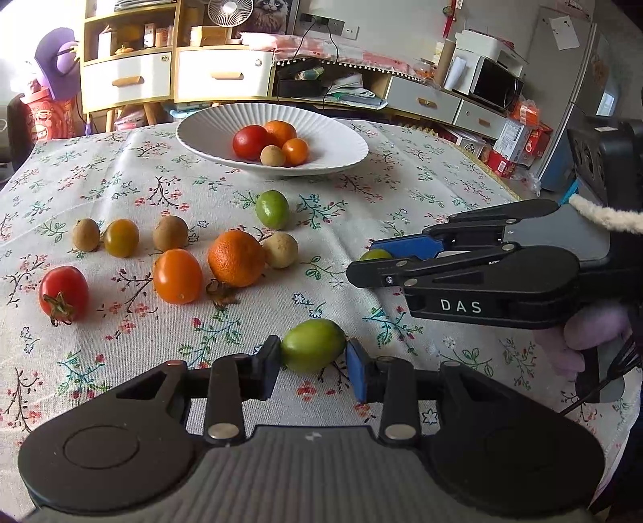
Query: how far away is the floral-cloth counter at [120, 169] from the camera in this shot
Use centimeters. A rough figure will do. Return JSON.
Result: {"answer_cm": 26}
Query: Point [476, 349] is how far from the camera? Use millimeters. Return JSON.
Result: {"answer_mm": 182}
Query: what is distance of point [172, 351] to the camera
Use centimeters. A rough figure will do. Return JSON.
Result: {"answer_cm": 15}
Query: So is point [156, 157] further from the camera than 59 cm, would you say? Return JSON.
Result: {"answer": false}
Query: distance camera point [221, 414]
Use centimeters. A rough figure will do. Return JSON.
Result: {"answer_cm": 7}
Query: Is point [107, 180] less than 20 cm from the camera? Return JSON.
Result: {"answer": false}
